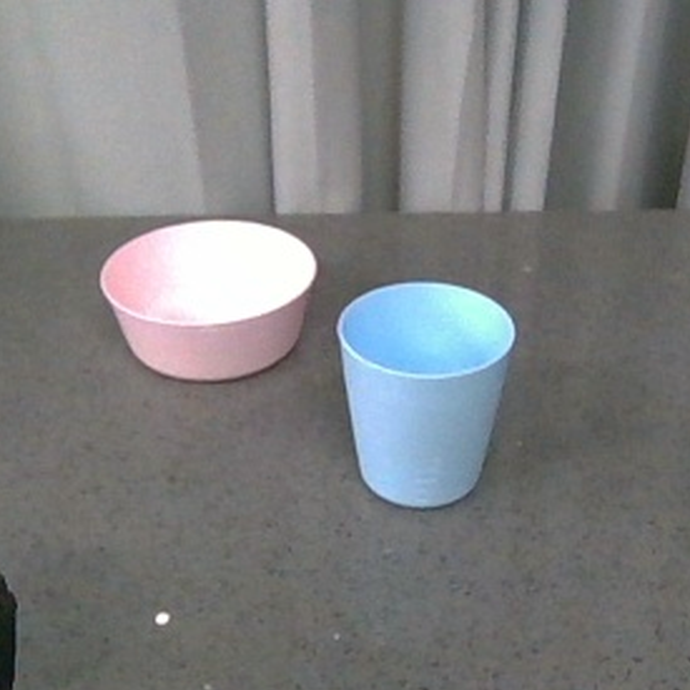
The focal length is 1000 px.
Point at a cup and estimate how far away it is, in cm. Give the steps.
Location: (427, 347)
Opposite edges: (426, 282), (426, 505)
Size in the image = 505 - 282 = 223 px
Physical size ≈ 10.3 cm
Distance from the camera = focal length × physical size / size in the image = 1000 × 10.3 / 223 = 46.2 cm
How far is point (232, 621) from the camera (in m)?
0.403
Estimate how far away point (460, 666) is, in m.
0.382
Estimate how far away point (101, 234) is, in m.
0.708
